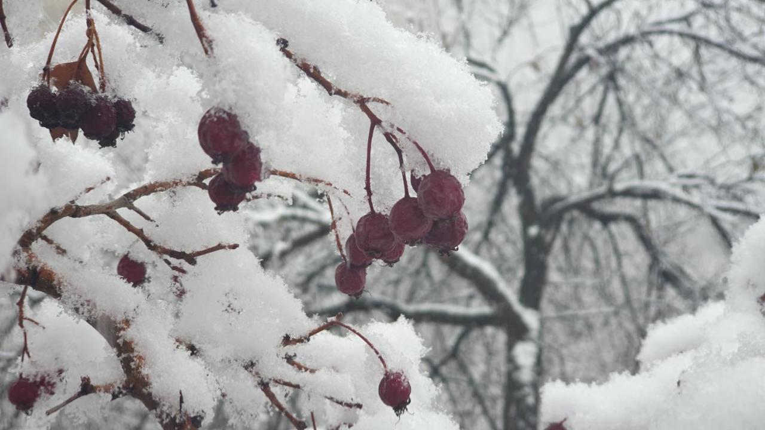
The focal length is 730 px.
Input: What is the depth value of point 443,162? Answer in a sentence.
Output: From the lens, point 443,162 is about 17.1 centimeters away.
Input: Depth estimate for the cluster of red berries at 406,228, please. Answer in a sentence.
Output: The cluster of red berries at 406,228 is at a depth of 17.3 centimeters.
Input: What depth does the camera see the small red fruit at 221,135 at? Answer in a sentence.
Output: The distance between the lens and the small red fruit at 221,135 is 14.2 centimeters.
Input: Point 0,154 nearer to the lens than point 47,363?
Output: Yes.
Input: How far is point 333,25 from where the picture was taken? Answer in a sentence.
Output: Looking through the camera, point 333,25 is about 16.9 centimeters away.
Input: Quick check: how far is the small red fruit at 221,135 from the cluster of red berries at 406,228? Answer in a sentence.
Output: distance from the small red fruit at 221,135 to the cluster of red berries at 406,228 is roughly 5.1 centimeters
